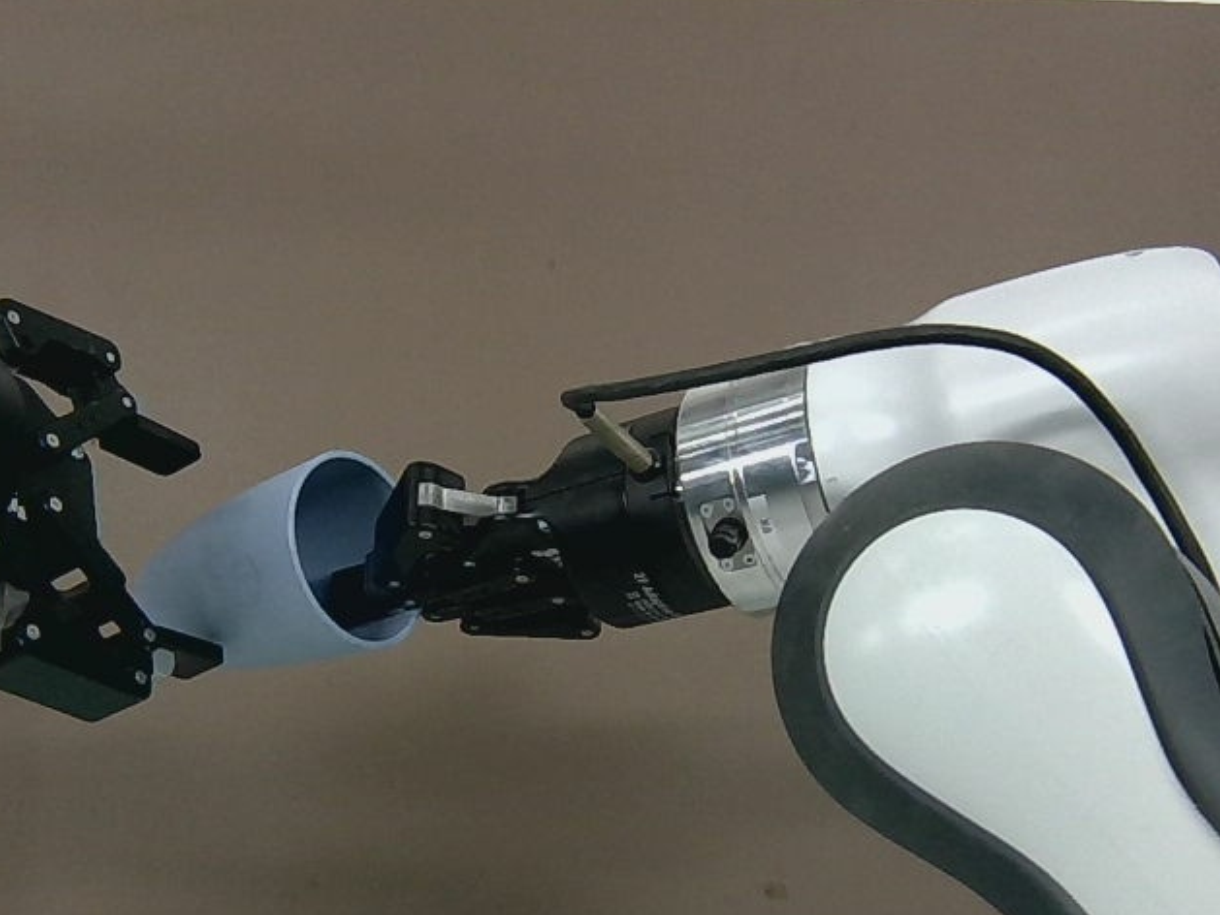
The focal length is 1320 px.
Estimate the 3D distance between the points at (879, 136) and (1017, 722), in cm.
68.8
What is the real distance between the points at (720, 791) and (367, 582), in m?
0.380
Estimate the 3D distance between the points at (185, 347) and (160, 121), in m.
0.154
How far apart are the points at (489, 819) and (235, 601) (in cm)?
37.1
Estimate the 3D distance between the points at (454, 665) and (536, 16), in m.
0.438
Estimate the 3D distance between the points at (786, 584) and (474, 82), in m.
0.650
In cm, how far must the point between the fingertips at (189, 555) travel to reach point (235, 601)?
4.7
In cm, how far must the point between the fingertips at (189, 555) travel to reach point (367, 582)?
7.4
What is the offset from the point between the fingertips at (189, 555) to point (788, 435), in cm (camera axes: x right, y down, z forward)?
22.2, -3.5, -12.0
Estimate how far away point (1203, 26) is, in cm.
88.4
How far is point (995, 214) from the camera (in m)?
0.879
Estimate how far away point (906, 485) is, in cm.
31.9
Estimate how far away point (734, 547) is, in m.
0.430
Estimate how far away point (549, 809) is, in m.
0.842
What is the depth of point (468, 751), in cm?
84.3
